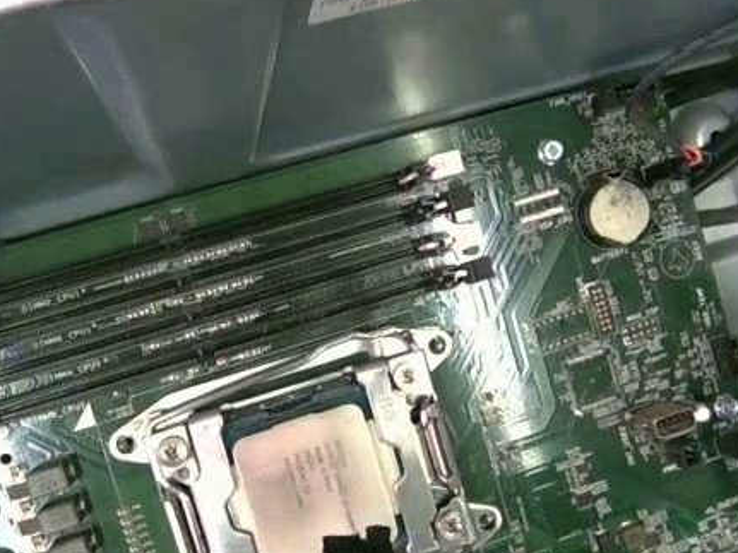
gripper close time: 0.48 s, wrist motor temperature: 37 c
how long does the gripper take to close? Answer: the gripper takes 0.48 s to close.
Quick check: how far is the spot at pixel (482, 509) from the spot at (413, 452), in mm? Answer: Around 30 millimeters.
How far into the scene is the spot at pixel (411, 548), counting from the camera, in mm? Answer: 195 millimeters from the camera.
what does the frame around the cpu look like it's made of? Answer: it looks like it's made of shiny silver metal.
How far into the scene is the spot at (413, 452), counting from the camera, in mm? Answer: Its depth is about 196 millimeters.
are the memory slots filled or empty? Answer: they look empty
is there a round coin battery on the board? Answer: yes, there's a round silvery one toward the right side of the board.
